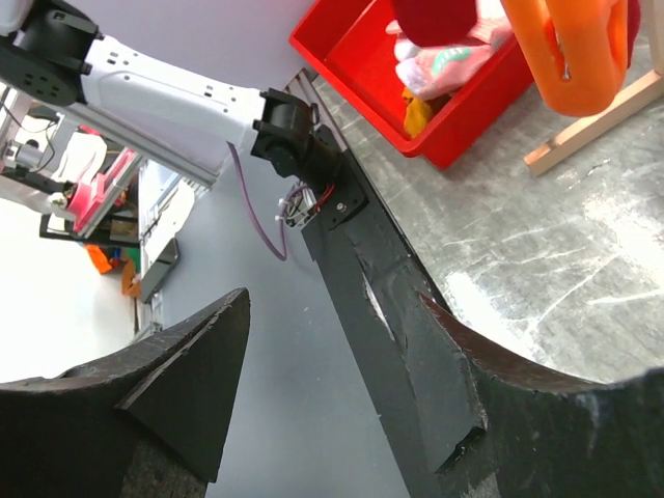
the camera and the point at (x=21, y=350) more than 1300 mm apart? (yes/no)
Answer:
Yes.
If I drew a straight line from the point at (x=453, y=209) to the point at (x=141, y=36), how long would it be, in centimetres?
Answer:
That's roughly 59.4 cm.
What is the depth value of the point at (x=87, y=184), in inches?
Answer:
It's about 52.6 in away.
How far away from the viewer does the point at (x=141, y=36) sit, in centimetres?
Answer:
About 67.4 cm.
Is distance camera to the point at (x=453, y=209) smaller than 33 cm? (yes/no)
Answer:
No.
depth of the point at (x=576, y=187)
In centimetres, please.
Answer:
I'd say 37.9 cm.
